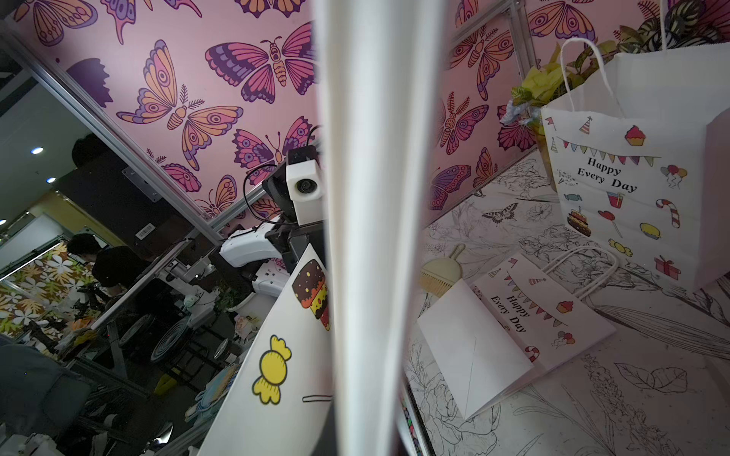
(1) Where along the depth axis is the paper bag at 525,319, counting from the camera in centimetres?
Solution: 47.3 cm.
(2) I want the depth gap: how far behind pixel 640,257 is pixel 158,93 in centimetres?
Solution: 20.1 cm.
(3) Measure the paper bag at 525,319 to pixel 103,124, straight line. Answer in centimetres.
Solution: 101.2 cm.
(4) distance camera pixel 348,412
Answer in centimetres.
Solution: 6.7 cm.
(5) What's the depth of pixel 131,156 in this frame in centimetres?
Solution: 64.7 cm.
